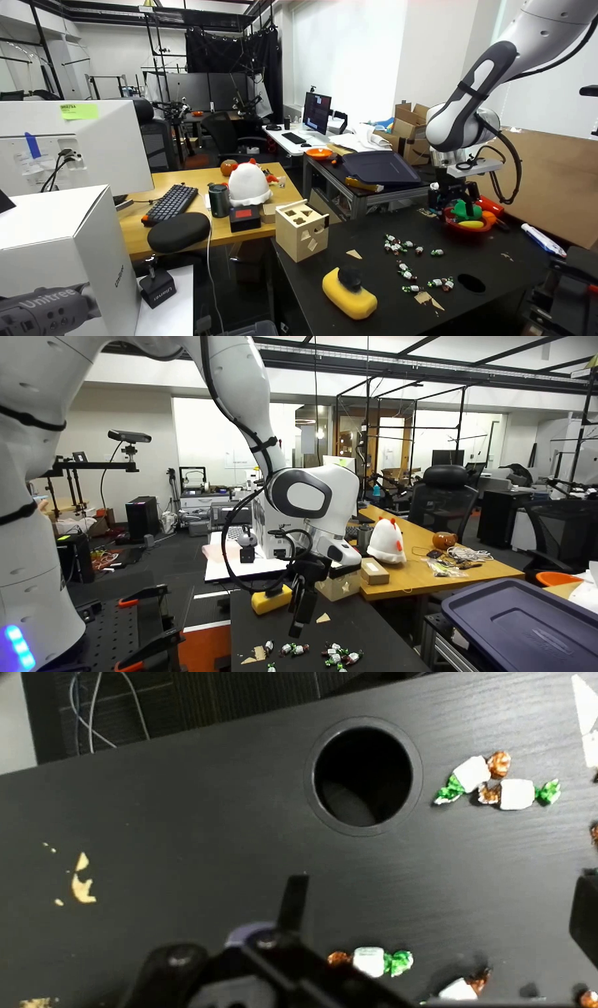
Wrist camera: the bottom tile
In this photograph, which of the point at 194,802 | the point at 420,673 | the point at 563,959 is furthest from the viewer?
the point at 420,673

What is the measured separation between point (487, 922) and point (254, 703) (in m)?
0.94

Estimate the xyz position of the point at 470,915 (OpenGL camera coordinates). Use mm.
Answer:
(125, -56, -345)

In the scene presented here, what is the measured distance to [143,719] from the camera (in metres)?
1.22

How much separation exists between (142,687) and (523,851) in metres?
1.10

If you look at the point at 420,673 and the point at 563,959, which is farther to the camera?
the point at 420,673

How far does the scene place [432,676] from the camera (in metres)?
0.34

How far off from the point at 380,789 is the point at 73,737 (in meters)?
1.11

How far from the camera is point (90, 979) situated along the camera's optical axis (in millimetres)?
409

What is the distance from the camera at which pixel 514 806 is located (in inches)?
13.00

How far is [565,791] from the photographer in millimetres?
329

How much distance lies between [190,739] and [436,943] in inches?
9.52

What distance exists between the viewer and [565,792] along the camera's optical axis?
329mm

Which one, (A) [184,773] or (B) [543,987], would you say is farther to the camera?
(A) [184,773]

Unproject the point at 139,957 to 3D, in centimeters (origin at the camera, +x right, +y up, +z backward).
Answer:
(-12.5, -9.4, -39.9)

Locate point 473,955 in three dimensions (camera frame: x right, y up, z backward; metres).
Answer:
(0.128, -0.085, -0.344)

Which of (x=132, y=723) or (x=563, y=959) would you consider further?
(x=132, y=723)

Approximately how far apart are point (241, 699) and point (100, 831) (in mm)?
832

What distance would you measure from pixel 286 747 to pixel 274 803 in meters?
0.04

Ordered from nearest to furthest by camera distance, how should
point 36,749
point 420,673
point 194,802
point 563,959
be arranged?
1. point 563,959
2. point 194,802
3. point 420,673
4. point 36,749

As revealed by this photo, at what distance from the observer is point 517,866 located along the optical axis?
13.27 inches

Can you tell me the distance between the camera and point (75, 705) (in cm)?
125.1

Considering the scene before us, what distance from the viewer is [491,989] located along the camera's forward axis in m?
0.34
